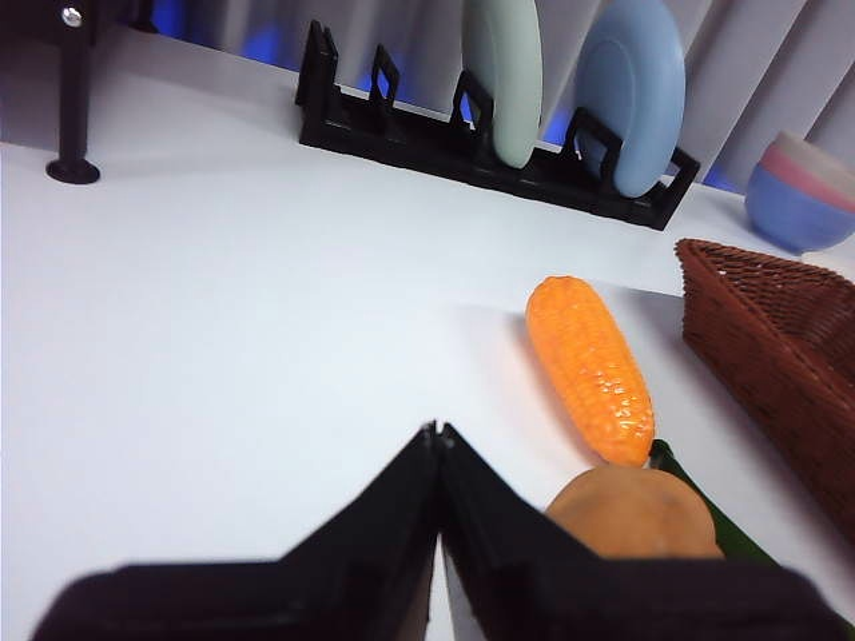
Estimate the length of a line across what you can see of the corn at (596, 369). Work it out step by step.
Actual span ≈ 4.7 cm
Opposite edges: (554, 393), (631, 351)
Span in the image = √((631 − 554)² + (393 − 351)²) = 88 px
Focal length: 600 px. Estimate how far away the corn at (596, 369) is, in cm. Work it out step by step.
Distance = focal length × actual span ÷ span in the image = 600 × 4.7 ÷ 88 = 32.0 cm
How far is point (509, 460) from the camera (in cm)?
30.0
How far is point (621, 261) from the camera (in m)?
0.561
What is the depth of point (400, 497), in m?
0.095
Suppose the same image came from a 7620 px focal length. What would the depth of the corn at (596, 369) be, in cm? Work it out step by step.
Distance = focal length × actual span ÷ span in the image = 7620 × 4.7 ÷ 88 = 407.0 cm
